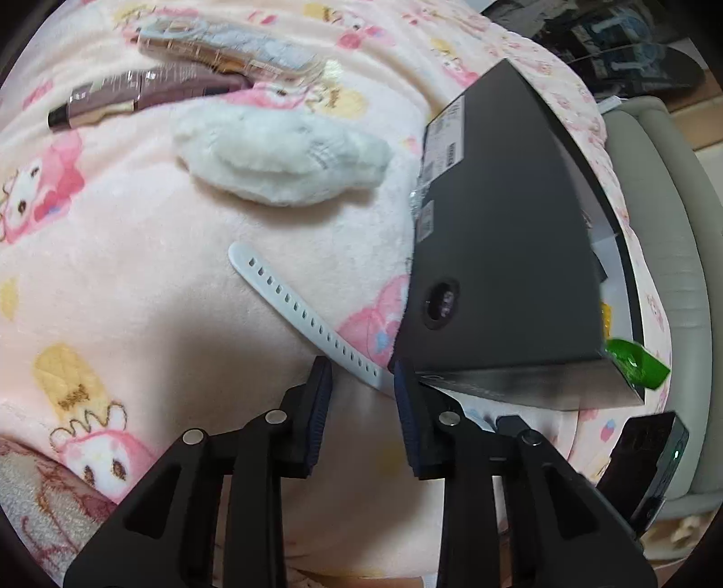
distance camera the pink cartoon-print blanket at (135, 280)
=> 8.2 cm
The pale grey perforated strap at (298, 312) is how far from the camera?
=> 11.4 cm
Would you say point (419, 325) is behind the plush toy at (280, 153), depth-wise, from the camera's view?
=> yes
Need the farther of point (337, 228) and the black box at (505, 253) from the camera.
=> point (337, 228)
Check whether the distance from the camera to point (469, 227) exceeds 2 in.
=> yes
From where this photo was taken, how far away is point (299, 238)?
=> 12.3 cm
